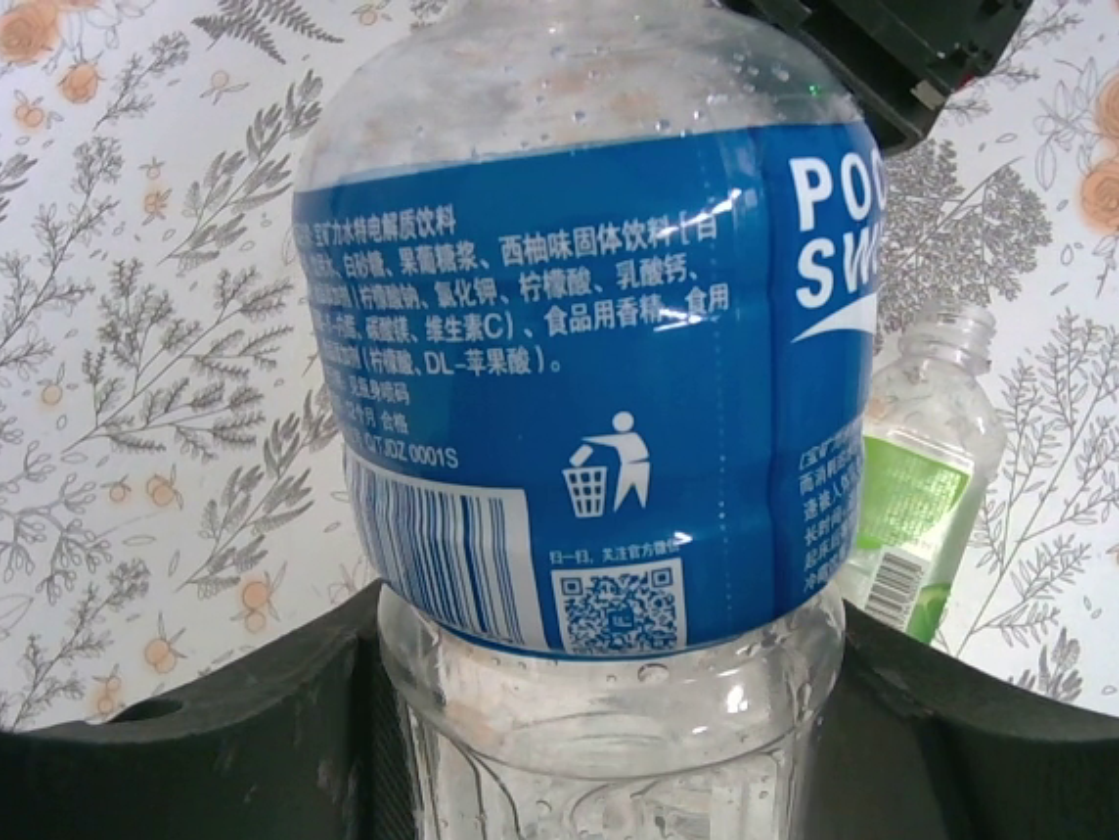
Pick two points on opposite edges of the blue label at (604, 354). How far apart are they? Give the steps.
Real size ≈ 4.3 cm
Opposite edges: (582, 150), (638, 652)
Apparent size = √((638 − 582)² + (652 − 150)²) = 505 px
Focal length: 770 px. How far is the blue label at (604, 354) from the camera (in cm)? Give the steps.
Depth = focal length × real size / apparent size = 770 × 4.3 / 505 = 6.6 cm
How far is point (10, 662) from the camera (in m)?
0.323
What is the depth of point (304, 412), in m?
0.329
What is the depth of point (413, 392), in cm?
6.6
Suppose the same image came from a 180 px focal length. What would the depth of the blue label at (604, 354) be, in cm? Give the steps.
Depth = focal length × real size / apparent size = 180 × 4.3 / 505 = 1.5 cm
